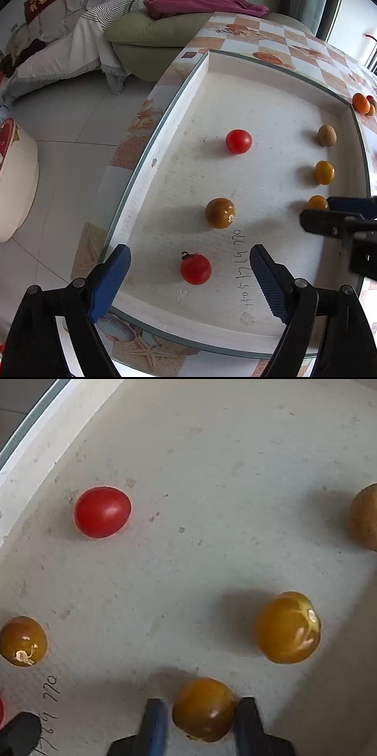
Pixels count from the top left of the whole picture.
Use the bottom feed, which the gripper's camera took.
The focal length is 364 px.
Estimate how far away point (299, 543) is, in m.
0.130
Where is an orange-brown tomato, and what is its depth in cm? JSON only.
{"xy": [203, 709], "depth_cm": 11.3}
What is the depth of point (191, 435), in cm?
15.2
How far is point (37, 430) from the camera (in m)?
0.154
